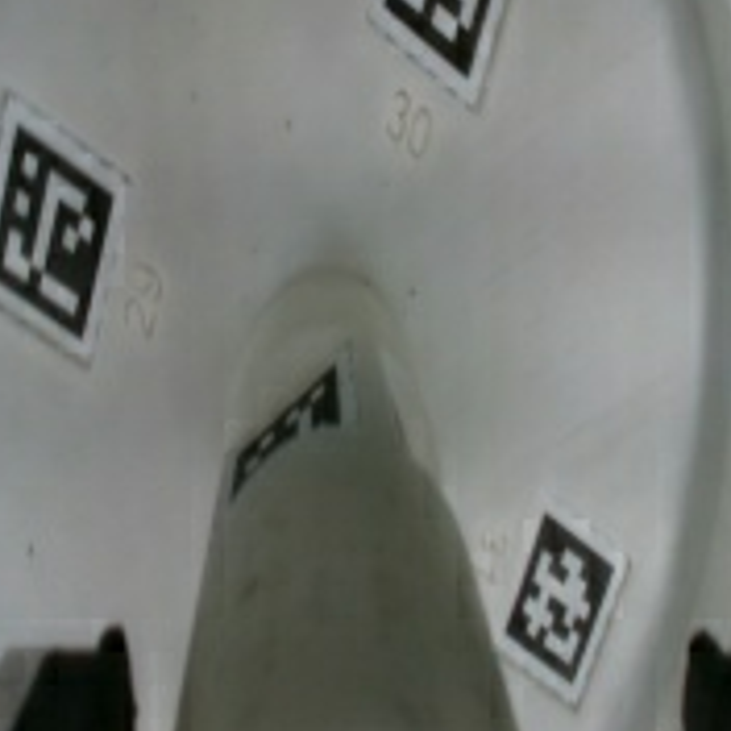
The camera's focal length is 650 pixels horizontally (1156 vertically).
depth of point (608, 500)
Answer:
approx. 0.152m
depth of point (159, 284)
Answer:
approx. 0.136m
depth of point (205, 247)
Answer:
approx. 0.135m
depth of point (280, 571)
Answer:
approx. 0.070m
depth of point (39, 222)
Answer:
approx. 0.132m
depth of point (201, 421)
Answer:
approx. 0.142m
